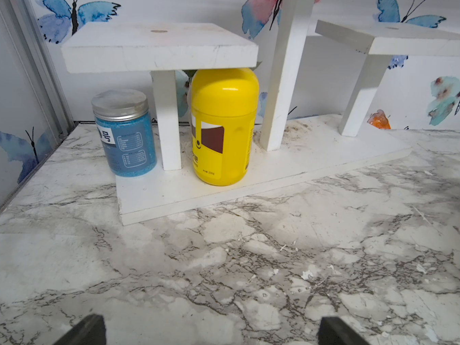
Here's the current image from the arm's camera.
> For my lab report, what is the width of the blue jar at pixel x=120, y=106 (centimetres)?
5.6 centimetres
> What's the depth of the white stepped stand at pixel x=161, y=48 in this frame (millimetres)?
170 millimetres
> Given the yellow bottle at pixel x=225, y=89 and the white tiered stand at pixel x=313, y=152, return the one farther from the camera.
the white tiered stand
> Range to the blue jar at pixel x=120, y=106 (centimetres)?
24.7 centimetres
